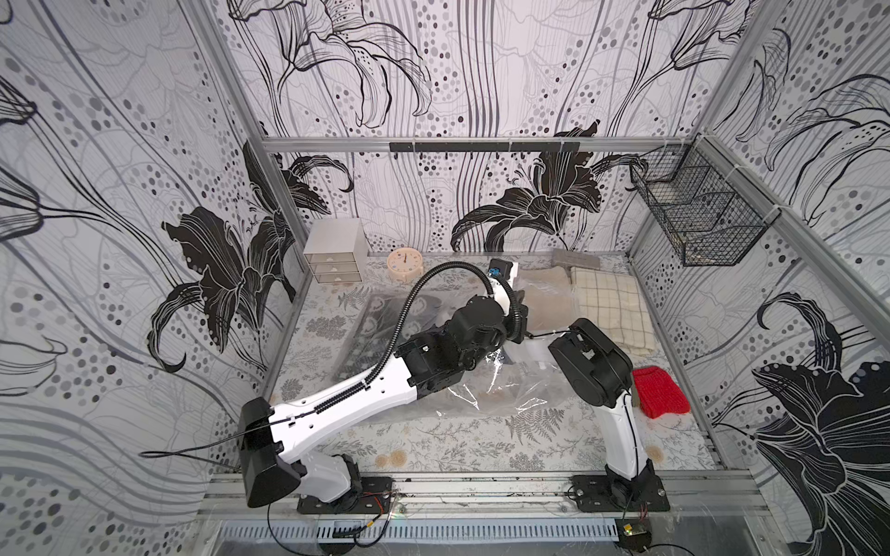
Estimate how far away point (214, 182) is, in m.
0.77
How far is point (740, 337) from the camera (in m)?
0.81
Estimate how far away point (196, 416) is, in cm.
73.9
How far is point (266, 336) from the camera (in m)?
1.00
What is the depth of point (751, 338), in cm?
77.9
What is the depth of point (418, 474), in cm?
78.5
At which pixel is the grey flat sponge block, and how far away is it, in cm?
(565, 258), 118.1 cm
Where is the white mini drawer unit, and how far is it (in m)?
(335, 249), 1.065 m
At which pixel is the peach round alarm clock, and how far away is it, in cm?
(405, 264), 117.4 cm
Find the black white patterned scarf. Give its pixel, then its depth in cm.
(387, 313), 90.4 cm
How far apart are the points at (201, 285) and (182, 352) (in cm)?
14.5
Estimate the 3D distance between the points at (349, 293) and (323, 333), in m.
0.16
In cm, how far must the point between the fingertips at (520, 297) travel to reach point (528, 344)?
9.8
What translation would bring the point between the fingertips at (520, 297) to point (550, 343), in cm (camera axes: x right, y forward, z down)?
4.4, -5.4, 8.1
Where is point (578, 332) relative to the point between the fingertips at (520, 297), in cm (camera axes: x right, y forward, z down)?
9.8, -4.2, 6.4
